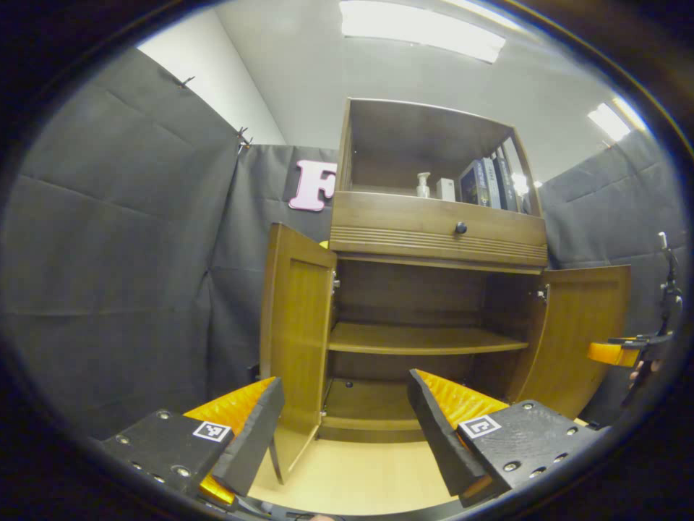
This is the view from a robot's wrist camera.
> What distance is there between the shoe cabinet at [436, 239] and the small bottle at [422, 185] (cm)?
34.9
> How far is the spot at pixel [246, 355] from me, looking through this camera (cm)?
92.9
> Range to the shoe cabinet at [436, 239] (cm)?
50.1
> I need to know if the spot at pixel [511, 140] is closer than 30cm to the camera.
No
